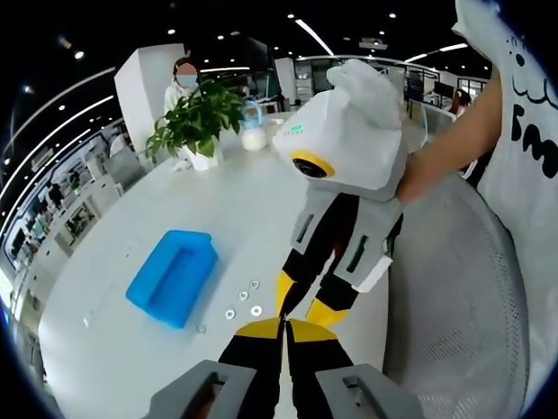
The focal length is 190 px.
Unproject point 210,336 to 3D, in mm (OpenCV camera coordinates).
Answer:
(-103, 183, 219)

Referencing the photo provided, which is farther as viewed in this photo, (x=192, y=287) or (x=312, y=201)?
(x=192, y=287)

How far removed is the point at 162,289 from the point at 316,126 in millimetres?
362

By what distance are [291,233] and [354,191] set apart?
227 millimetres

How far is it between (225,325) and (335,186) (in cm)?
23.9

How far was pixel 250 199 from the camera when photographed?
0.46 meters

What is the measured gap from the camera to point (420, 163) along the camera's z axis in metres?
0.13

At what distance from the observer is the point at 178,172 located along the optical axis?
2.408 ft

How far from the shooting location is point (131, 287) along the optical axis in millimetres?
238

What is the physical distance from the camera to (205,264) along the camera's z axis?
0.985 ft

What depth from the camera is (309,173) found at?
4.62 inches

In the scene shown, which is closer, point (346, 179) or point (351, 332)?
point (346, 179)

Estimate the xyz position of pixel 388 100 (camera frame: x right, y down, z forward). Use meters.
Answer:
(0.064, -0.067, 0.086)

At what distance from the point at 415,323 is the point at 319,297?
17.9cm

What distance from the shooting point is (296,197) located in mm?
438

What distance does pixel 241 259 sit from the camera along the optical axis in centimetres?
32.4
